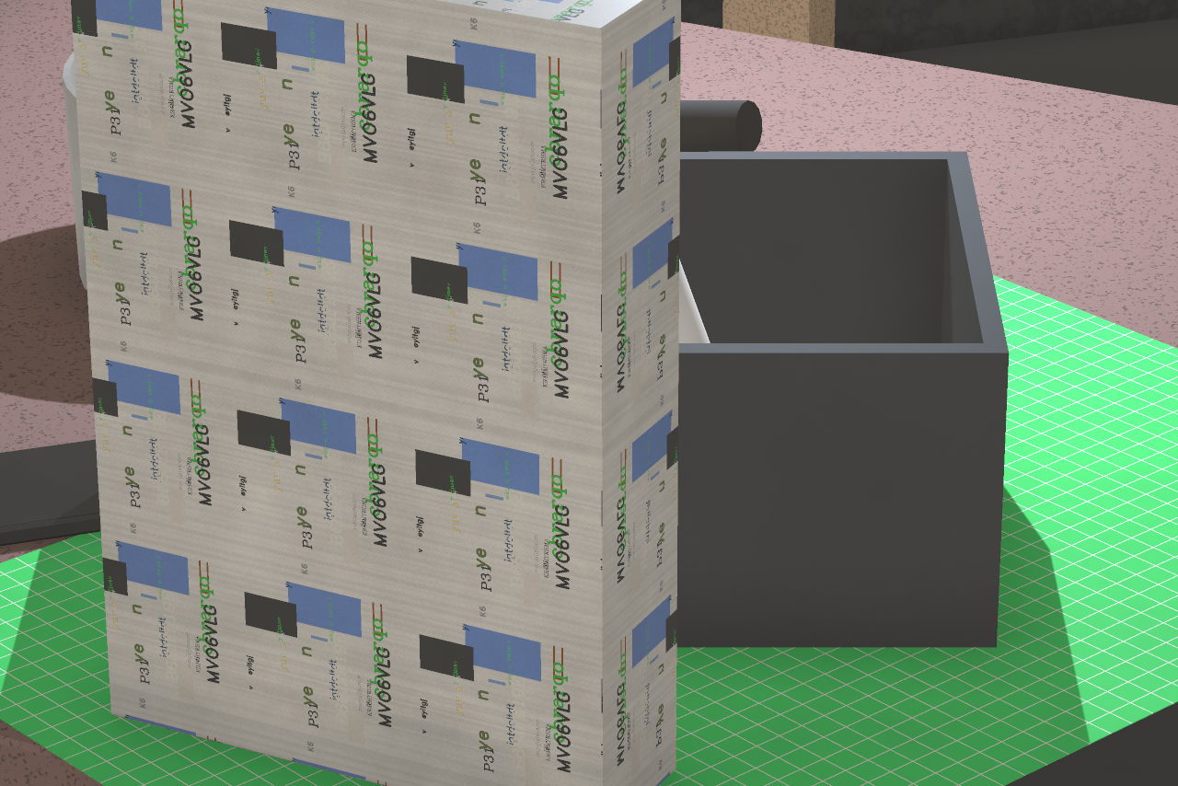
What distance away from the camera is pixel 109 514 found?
1.489 m

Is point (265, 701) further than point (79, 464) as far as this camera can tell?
No

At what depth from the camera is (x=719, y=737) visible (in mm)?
1509

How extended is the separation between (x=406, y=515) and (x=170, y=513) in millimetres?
97

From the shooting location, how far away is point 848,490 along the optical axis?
1545 mm

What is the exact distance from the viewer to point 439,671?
1.447m

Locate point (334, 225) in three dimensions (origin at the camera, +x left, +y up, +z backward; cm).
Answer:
(8.4, 5.5, -139.6)

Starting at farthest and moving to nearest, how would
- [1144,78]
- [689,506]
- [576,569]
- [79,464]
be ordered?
[1144,78] → [79,464] → [689,506] → [576,569]

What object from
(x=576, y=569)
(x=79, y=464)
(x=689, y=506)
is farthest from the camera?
(x=79, y=464)

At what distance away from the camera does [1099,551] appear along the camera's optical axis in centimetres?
164.3

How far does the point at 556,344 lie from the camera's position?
1.373m

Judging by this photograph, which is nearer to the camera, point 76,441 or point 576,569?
point 576,569

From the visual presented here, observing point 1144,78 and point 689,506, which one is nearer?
point 689,506

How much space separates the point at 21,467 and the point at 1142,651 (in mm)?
457

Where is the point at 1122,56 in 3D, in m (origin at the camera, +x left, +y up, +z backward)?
(-0.570, 0.359, -4.509)

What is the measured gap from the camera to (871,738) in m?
1.508

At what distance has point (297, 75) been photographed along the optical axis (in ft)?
4.529

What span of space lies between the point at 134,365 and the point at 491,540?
144 mm

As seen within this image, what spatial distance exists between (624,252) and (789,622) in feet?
0.813

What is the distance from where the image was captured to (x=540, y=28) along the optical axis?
1.330 meters

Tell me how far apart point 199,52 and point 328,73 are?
0.162 ft

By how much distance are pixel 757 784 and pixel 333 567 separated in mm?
168

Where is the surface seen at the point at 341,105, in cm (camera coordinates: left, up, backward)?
(8.1, 9.4, -137.7)
